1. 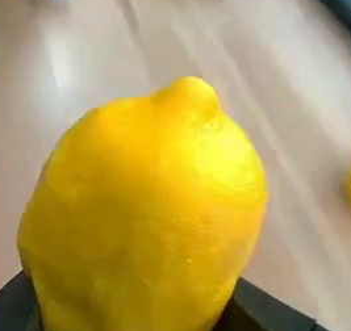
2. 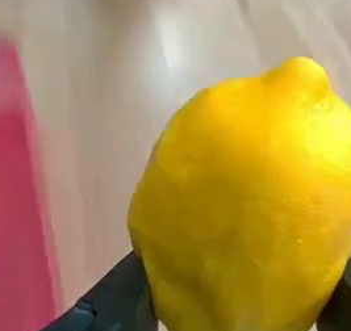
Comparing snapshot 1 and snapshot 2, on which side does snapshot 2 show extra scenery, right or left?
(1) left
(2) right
(1) left
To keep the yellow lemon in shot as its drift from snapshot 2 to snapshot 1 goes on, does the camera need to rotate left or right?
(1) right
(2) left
(2) left
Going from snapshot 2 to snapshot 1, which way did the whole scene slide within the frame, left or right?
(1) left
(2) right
(1) left
